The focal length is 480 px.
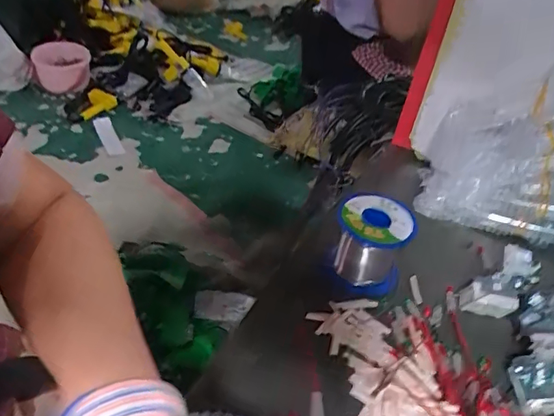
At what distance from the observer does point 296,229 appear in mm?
1656

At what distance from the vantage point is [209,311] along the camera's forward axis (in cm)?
101.6

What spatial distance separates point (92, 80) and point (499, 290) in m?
2.218

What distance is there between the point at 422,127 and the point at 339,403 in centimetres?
37.7

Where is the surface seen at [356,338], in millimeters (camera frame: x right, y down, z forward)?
(62, 103, 377)

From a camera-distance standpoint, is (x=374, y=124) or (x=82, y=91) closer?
(x=374, y=124)

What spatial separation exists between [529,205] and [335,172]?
23.1 centimetres

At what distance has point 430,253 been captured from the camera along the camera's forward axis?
0.496m

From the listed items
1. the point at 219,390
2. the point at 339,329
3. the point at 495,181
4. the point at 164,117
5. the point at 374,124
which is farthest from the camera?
the point at 164,117

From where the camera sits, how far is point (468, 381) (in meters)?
0.355

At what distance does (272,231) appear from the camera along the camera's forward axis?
5.539 feet

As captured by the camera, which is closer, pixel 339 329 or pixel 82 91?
pixel 339 329

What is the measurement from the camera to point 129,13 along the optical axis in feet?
8.741

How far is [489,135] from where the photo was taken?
449 mm

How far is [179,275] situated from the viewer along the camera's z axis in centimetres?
100.1

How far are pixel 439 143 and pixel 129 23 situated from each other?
8.205ft

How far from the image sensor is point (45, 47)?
7.750 feet

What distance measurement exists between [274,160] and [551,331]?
164.2 centimetres

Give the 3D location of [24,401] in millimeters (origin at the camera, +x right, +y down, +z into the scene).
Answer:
(-203, 155, 384)

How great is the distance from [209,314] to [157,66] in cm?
174.3

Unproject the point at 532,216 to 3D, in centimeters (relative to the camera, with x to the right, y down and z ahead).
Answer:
(25.2, 0.8, 47.3)

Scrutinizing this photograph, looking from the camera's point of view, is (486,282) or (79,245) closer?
(79,245)

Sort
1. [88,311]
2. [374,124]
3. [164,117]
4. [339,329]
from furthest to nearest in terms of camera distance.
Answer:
[164,117] > [374,124] > [339,329] > [88,311]
